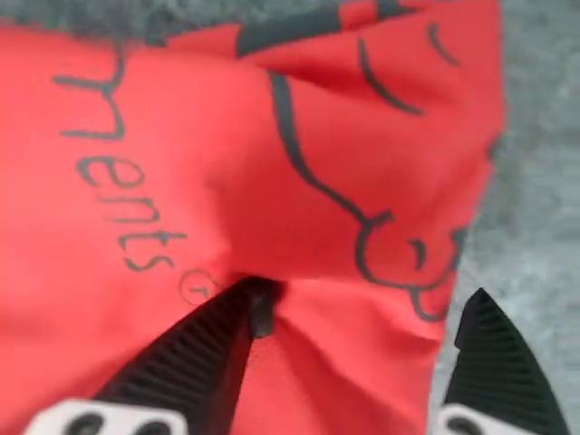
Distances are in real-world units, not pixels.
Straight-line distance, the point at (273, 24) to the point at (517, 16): 2.1 inches.
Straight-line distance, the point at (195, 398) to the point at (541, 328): 4.6 inches.
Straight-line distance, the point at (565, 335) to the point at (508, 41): 4.1 inches.
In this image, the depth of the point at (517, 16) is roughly 3.5 inches.
